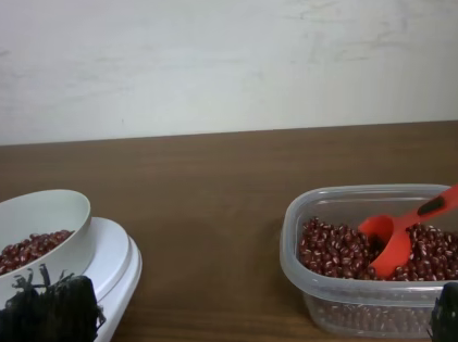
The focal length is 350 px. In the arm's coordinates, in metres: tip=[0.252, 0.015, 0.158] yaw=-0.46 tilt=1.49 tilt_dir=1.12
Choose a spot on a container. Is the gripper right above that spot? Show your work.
Container: at (358, 308)
Spot straight below the gripper: below the image
Gap right in the image: about 0.046 m
Gap up in the image: about 0.097 m
Image right, in the arm's axes = (cos(yaw), sin(yaw)) = (cos(-0.46), sin(-0.46)) = (0.896, -0.444)
Image up, in the arm's axes = (-sin(yaw), cos(yaw)) = (0.444, 0.896)
Move = gap right * image right + gap up * image up = 0.046 * (0.896, -0.444) + 0.097 * (0.444, 0.896) = (0.084, 0.066) m
Goal = tip + move = (0.252, 0.015) + (0.084, 0.066) = (0.336, 0.081) m
Length of the move = sqrt(0.084^2 + 0.066^2) = 0.107 m
Lined up (within 0.02 m)? 0.107 >= 0.02, so no
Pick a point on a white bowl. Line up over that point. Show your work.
White bowl: at (45, 212)
Spot straight below the gripper: below the image
Gap right in the image: about -0.232 m
Gap up in the image: about 0.209 m
Image right, in the arm's axes = (cos(yaw), sin(yaw)) = (cos(-0.46), sin(-0.46)) = (0.896, -0.444)
Image up, in the arm's axes = (-sin(yaw), cos(yaw)) = (0.444, 0.896)
Move = gap right * image right + gap up * image up = -0.232 * (0.896, -0.444) + 0.209 * (0.444, 0.896) = (-0.115, 0.290) m
Goal = tip + move = (0.252, 0.015) + (-0.115, 0.290) = (0.137, 0.305) m
Length of the move = sqrt((-0.115)^2 + 0.290^2) = 0.312 m
Lined up before the move (within 0.02 m)? 0.312 >= 0.02, so no
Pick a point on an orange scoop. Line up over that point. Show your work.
Orange scoop: at (385, 227)
Spot straight below the gripper: below the image
Gap right in the image: about 0.082 m
Gap up in the image: about 0.170 m
Image right, in the arm's axes = (cos(yaw), sin(yaw)) = (cos(-0.46), sin(-0.46)) = (0.896, -0.444)
Image up, in the arm's axes = (-sin(yaw), cos(yaw)) = (0.444, 0.896)
Move = gap right * image right + gap up * image up = 0.082 * (0.896, -0.444) + 0.170 * (0.444, 0.896) = (0.149, 0.116) m
Goal = tip + move = (0.252, 0.015) + (0.149, 0.116) = (0.401, 0.131) m
Length of the move = sqrt(0.149^2 + 0.116^2) = 0.189 m
Lined up before the move (within 0.02 m)? 0.189 >= 0.02, so no
